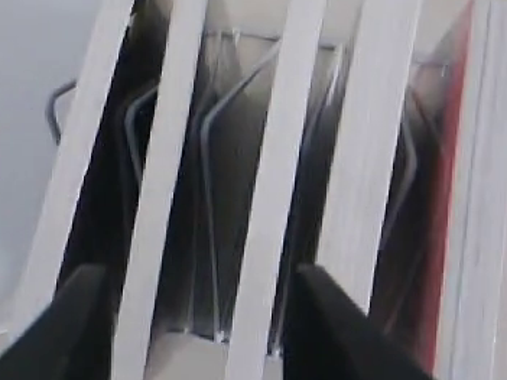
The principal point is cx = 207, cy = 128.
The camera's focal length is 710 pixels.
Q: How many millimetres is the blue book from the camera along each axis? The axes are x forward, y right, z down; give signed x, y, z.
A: [221, 22, 18]
